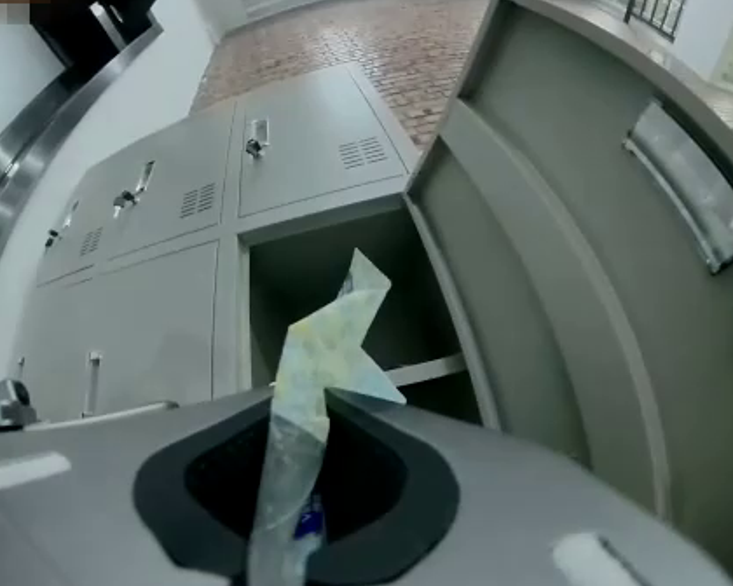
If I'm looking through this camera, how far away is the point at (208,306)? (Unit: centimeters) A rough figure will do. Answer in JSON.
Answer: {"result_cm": 29}
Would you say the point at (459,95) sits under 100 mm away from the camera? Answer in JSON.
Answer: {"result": false}
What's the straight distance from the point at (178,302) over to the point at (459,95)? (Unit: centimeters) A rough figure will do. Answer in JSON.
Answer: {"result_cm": 41}
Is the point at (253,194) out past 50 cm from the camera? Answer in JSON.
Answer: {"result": false}
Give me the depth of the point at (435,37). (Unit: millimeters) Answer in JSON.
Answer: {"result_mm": 1290}
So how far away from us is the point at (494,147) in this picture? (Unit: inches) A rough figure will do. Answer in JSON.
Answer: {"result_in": 8}
